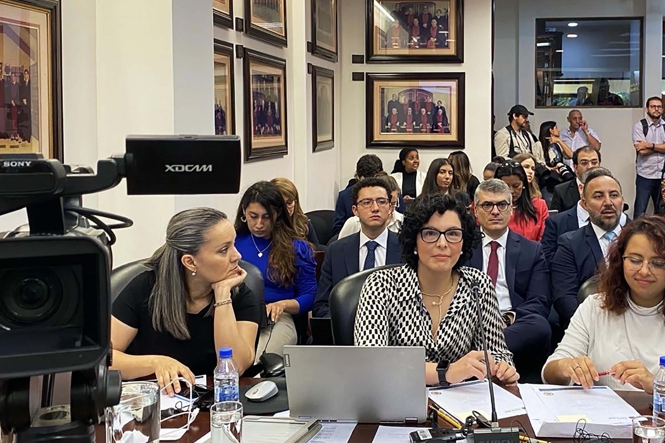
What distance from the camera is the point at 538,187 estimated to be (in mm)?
6543

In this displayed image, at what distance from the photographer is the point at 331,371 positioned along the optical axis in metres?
2.01

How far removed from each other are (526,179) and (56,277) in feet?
13.8

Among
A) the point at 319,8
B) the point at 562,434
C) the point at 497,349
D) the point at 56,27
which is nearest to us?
the point at 562,434

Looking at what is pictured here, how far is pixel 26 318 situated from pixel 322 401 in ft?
3.33

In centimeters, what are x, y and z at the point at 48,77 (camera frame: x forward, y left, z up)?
(320, 108, 55)

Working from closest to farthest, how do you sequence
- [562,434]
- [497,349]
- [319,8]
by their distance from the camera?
[562,434] → [497,349] → [319,8]

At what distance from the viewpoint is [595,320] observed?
2.71 metres

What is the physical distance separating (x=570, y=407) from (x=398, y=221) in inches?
96.6

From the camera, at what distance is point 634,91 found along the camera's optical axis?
36.4ft

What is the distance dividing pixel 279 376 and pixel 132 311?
553mm

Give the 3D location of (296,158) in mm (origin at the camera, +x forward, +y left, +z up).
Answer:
(6575, 285, 498)

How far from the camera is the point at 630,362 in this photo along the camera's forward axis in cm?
233

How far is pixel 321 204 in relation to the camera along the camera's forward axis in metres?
7.45

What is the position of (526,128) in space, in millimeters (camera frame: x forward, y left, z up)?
(9413, -2202, 1053)

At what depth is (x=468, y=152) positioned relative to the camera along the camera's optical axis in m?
8.59

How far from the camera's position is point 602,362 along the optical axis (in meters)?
2.67

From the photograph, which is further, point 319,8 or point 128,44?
point 319,8

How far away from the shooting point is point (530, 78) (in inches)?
450

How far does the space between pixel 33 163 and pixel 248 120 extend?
4196mm

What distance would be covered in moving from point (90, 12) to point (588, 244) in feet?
8.20

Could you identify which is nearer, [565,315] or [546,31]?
[565,315]

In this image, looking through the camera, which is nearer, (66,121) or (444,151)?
(66,121)
